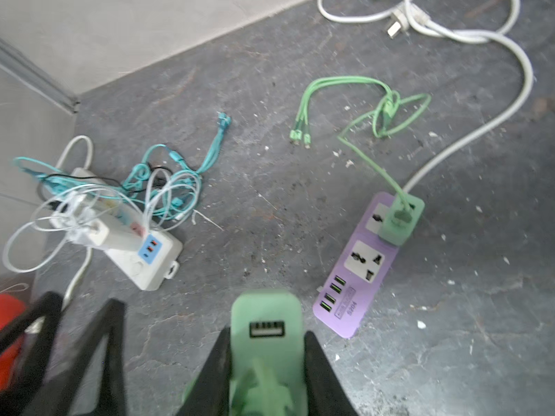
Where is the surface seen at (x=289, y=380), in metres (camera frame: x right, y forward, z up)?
(0.003, 0.068, -0.047)

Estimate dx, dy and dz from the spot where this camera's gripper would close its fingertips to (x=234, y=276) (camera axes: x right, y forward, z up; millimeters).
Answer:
(-58, 238, -41)

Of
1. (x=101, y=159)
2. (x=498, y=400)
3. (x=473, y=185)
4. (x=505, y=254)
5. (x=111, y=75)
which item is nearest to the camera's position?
(x=498, y=400)

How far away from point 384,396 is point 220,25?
2.186 ft

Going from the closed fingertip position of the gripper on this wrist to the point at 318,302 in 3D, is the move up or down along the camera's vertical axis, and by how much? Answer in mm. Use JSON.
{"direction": "down", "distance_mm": 50}

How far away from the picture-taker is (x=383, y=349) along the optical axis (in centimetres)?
26.3

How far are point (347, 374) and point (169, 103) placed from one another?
1.755 ft

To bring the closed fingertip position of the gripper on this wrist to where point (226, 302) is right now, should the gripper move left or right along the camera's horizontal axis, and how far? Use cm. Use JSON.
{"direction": "left", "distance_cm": 6.8}

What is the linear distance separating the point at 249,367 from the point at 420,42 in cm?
46.9

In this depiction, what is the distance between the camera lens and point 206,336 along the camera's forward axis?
1.042 ft

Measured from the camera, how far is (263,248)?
1.095 feet

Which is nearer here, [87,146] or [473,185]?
[473,185]

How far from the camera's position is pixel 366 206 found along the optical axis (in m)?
0.314

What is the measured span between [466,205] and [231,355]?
0.319 metres

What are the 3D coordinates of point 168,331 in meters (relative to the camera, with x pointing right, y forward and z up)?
(-0.158, 0.334, -0.167)

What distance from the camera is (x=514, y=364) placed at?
0.233 m

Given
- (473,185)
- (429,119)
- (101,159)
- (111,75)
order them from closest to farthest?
(473,185), (429,119), (101,159), (111,75)

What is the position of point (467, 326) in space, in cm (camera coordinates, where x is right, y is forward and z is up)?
(19.9, 25.1, -11.6)

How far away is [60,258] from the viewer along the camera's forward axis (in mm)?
436

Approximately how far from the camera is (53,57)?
530 millimetres

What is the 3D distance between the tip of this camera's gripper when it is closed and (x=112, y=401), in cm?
13.1

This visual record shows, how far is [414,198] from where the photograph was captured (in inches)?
9.05

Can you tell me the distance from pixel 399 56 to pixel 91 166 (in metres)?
0.620

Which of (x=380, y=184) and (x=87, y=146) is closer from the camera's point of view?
(x=380, y=184)

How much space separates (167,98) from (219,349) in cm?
53.4

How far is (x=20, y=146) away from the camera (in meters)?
0.515

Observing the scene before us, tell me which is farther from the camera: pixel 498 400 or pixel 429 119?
pixel 429 119
